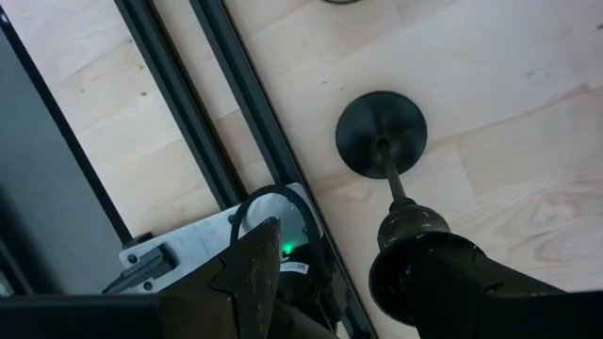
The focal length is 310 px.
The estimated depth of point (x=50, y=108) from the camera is 31cm.
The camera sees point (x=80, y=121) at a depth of 30cm.
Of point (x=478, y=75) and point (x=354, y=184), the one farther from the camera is point (x=354, y=184).
